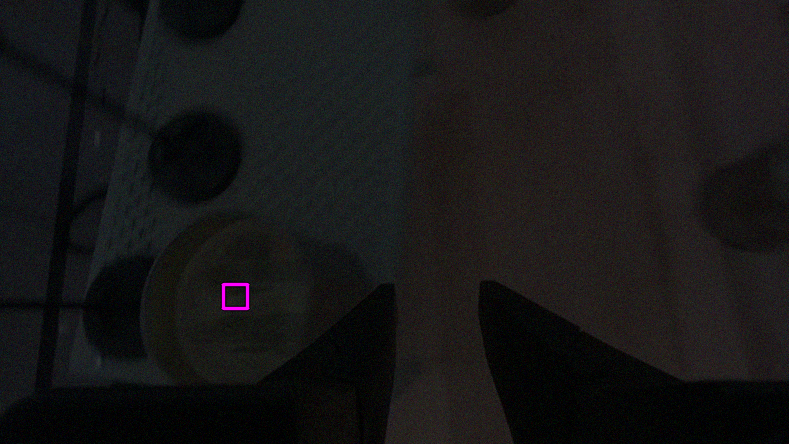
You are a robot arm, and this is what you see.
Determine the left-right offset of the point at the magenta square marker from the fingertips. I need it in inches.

left: 3.0 in

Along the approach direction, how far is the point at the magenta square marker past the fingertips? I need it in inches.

approximately 1.7 in

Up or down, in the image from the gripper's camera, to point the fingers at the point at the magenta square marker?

down

